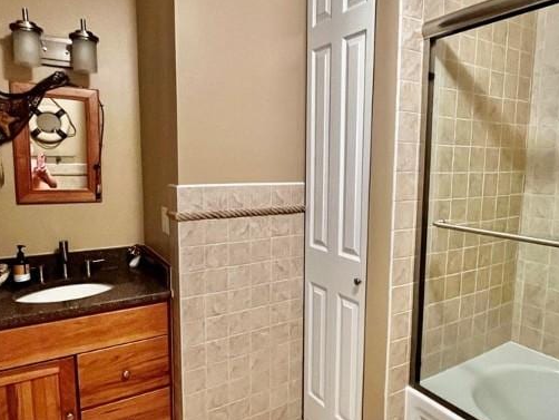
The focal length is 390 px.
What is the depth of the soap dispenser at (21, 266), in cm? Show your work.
Endpoints: (21, 244), (21, 284)
Actual span: about 19.1 cm
Span in pixels = 284 - 244 = 40 px
Distance = focal length * actual span / span in pixels = 390 * 19.1 / 40 = 186.2 cm
